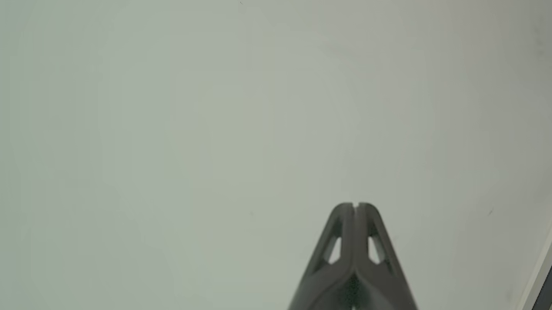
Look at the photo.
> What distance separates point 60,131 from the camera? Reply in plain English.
Point 60,131 sits 24.6 in from the camera.
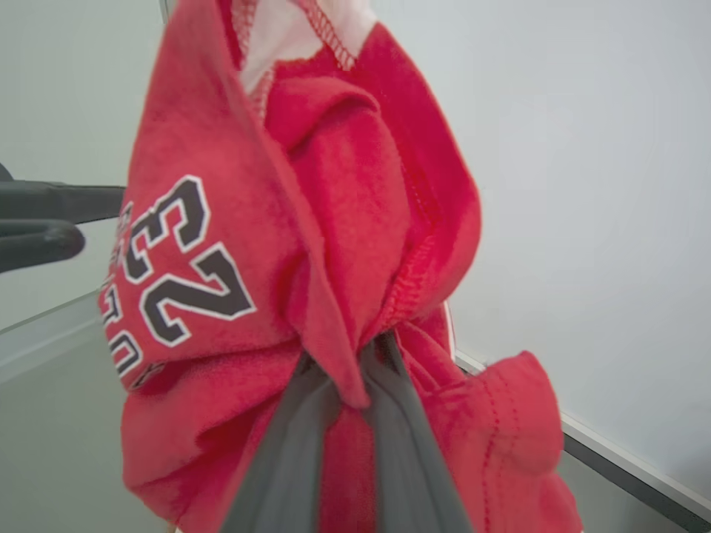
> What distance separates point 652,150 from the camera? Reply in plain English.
Point 652,150 sits 14.9 in from the camera.
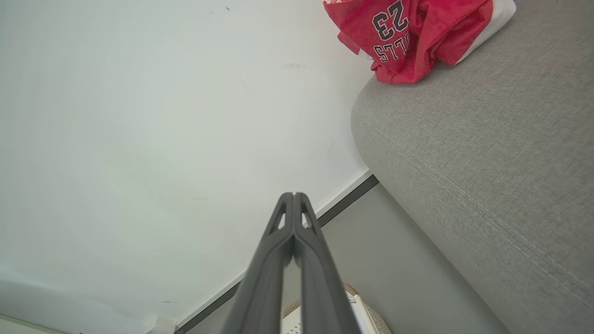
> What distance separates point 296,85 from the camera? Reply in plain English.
Point 296,85 sits 21.0 in from the camera.
